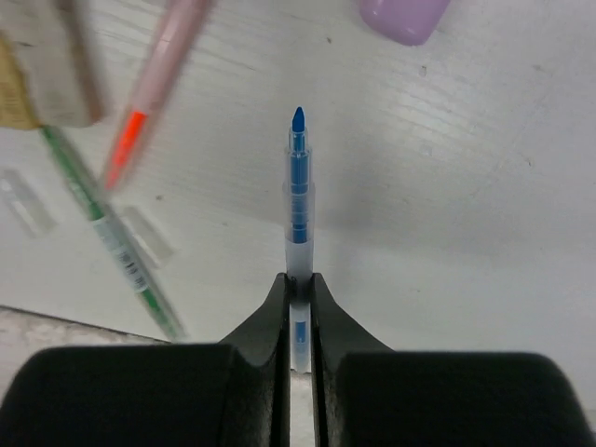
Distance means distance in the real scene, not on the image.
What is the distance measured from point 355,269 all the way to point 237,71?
10.8 cm

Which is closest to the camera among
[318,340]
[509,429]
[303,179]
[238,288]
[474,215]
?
[509,429]

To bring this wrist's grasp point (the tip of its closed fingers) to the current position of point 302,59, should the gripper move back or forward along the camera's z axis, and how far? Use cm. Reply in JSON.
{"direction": "back", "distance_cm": 2.1}

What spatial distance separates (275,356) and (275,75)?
3.99 inches

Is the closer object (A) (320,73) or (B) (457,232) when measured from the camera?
(A) (320,73)

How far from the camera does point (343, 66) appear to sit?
0.422 feet

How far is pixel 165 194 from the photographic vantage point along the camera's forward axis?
0.167m

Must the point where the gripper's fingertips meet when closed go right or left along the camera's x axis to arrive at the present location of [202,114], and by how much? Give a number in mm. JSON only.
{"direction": "left", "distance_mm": 39}

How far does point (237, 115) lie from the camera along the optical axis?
0.142m

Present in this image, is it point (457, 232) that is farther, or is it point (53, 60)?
point (457, 232)

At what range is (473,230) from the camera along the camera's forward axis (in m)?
0.167

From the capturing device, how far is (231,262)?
0.622 feet

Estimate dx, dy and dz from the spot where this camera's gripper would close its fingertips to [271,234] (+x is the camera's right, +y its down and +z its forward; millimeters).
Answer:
(-15, -15, 27)

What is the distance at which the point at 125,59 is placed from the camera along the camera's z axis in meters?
0.132

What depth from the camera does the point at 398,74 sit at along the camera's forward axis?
0.129 meters

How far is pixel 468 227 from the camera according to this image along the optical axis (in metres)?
0.166

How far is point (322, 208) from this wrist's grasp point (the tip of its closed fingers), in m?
0.033

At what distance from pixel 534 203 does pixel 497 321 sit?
0.080m

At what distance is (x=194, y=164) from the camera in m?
0.156

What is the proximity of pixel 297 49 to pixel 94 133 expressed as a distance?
0.091 metres

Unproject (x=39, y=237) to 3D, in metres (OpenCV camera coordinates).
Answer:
(-0.139, 0.005, 0.189)

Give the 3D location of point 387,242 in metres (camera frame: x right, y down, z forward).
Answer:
(0.039, 0.006, 0.175)

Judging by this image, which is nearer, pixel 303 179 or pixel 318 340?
pixel 318 340

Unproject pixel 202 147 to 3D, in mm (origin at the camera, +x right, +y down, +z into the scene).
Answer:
(-43, -34, 151)

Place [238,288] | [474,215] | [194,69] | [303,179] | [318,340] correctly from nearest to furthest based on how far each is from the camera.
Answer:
[318,340] < [303,179] < [194,69] < [474,215] < [238,288]

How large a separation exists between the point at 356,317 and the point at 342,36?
0.476 feet

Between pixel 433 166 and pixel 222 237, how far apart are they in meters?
0.103
